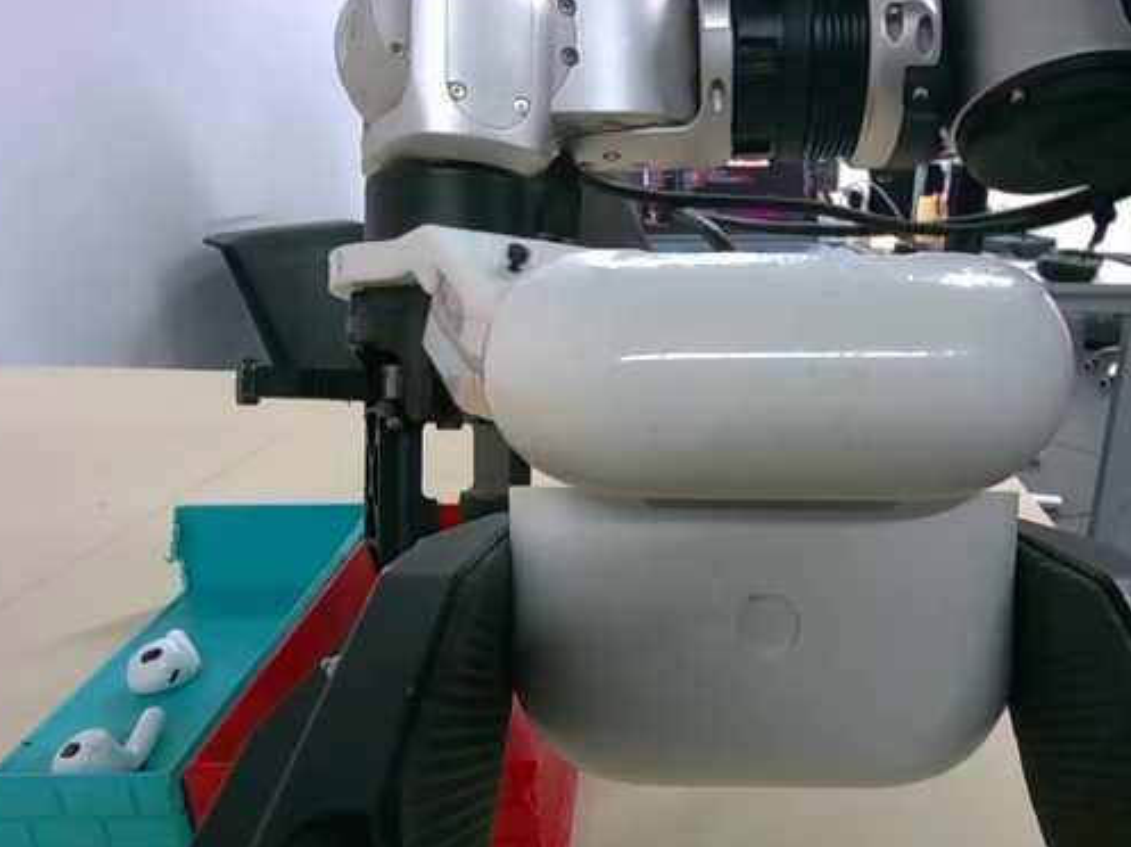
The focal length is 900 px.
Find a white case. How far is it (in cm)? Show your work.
Pixel: (763, 524)
Opposite edges: (515, 637), (1011, 637)
Size in pixels = 1011 − 515 = 496 px
Real size ≈ 4.9 cm
Distance from the camera = focal length × real size / size in pixels = 900 × 4.9 / 496 = 8.9 cm
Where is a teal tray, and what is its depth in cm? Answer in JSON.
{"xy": [103, 818], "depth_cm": 21.8}
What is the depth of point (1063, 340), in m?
0.078
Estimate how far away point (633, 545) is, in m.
0.085
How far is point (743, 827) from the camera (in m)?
0.259
